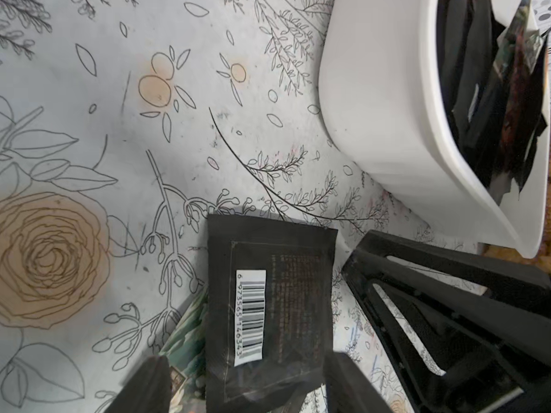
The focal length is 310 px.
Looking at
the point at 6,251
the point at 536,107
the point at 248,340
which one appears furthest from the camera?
the point at 536,107

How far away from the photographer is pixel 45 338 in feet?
0.30

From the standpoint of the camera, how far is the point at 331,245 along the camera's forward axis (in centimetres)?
19.1

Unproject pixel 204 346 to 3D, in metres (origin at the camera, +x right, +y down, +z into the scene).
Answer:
(-0.030, 0.054, 0.131)

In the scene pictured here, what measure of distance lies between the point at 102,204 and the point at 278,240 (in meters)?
0.08

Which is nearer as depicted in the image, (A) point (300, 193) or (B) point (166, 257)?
(B) point (166, 257)

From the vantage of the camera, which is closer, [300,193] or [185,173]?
[185,173]

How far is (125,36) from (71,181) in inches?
2.05

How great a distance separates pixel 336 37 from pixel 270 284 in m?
0.12

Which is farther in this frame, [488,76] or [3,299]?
[488,76]

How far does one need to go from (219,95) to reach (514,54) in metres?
0.17

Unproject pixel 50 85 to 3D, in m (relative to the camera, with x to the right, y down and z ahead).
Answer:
(-0.070, -0.036, 0.089)

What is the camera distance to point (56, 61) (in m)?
0.09

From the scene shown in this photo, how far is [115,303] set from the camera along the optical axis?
106 mm

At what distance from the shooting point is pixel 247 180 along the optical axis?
0.15m

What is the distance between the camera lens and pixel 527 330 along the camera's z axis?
0.14 meters

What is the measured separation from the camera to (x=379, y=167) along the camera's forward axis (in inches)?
7.39

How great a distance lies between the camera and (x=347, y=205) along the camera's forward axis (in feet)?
0.67

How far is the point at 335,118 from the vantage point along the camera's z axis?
0.551 ft

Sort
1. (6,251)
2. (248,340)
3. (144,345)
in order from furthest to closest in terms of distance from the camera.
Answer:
(248,340) → (144,345) → (6,251)

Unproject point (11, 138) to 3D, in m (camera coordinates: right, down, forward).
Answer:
(-0.077, -0.019, 0.083)

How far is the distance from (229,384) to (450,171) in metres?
0.13

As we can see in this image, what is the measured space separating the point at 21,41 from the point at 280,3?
4.72 inches
